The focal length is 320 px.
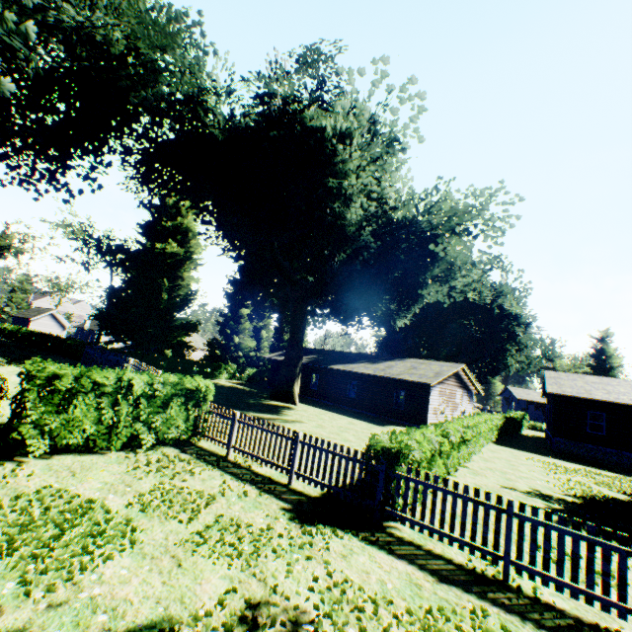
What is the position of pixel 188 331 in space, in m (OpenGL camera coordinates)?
(-16.60, -1.99, -41.03)

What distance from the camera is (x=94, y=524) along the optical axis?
5148 millimetres

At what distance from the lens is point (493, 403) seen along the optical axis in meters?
79.0

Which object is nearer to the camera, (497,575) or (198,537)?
(198,537)

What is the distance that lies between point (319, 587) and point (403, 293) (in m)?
22.8

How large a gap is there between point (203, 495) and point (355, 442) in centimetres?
975

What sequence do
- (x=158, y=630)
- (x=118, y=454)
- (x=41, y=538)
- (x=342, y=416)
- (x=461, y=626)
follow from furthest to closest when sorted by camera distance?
1. (x=342, y=416)
2. (x=118, y=454)
3. (x=41, y=538)
4. (x=461, y=626)
5. (x=158, y=630)

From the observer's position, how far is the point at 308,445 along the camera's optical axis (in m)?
8.52

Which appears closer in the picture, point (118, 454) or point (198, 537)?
point (198, 537)

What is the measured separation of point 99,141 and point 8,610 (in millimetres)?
24670

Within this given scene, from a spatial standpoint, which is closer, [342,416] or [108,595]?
[108,595]

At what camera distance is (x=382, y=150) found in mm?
20188

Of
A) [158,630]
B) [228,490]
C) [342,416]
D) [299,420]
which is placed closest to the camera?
[158,630]

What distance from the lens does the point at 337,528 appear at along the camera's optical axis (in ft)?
21.5

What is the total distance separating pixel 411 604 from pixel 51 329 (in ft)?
226

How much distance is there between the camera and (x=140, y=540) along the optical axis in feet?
16.6

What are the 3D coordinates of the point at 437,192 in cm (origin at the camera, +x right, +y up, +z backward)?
(786, 798, -2036)

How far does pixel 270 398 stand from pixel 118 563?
23.6 m

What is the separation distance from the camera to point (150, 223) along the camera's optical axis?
41.2 metres

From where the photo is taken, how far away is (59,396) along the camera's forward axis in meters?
7.64

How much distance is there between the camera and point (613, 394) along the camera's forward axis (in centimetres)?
2405

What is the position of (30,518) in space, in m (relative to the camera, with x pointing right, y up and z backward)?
(-4.60, -3.27, -5.09)

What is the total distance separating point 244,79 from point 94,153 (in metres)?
11.5
